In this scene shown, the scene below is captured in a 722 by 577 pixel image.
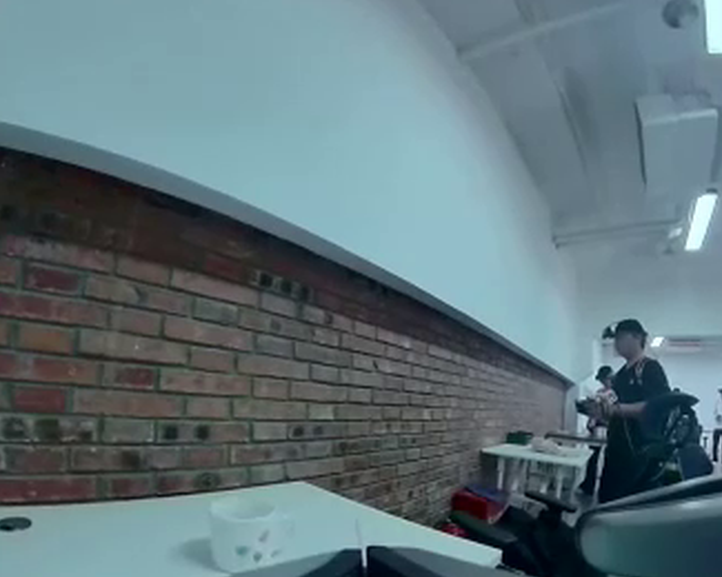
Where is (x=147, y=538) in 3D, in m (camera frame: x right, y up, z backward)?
(-0.365, -0.392, -0.392)

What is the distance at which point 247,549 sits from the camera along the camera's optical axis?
0.35 metres

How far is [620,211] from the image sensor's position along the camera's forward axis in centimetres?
309.7

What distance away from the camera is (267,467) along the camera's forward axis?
2.611ft

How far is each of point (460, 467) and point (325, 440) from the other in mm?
1008

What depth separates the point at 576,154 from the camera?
268.7 centimetres

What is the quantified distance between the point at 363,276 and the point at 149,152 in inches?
30.95

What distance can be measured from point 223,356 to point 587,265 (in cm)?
439.8

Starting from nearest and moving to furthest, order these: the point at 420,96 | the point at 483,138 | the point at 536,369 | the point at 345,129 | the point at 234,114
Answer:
1. the point at 234,114
2. the point at 345,129
3. the point at 420,96
4. the point at 483,138
5. the point at 536,369

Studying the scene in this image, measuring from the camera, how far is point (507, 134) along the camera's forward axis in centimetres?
259.0

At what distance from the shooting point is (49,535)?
1.037 ft

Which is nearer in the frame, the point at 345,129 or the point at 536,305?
the point at 345,129

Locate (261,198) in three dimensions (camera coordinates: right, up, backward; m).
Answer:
(-0.229, 0.217, -0.794)

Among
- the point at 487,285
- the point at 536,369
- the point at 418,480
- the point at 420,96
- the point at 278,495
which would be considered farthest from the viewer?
the point at 536,369

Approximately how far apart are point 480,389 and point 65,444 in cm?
193.2

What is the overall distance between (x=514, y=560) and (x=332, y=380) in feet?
3.03

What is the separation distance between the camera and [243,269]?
0.89 metres

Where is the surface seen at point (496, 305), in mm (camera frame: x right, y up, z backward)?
(741, -68, -1803)

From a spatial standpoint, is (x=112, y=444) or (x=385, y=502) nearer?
(x=112, y=444)

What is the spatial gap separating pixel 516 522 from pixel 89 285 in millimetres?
1609

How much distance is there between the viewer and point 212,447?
70.4 cm

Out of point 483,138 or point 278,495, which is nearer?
point 278,495

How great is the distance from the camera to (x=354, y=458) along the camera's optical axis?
103.7 centimetres
